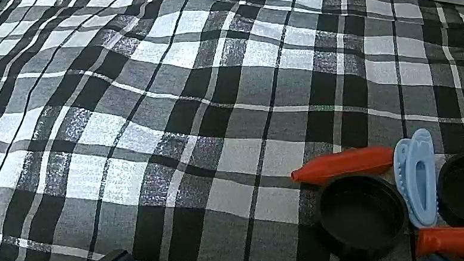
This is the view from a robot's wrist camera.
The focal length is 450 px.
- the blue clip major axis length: 1.4 in
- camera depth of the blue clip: 6.5 in
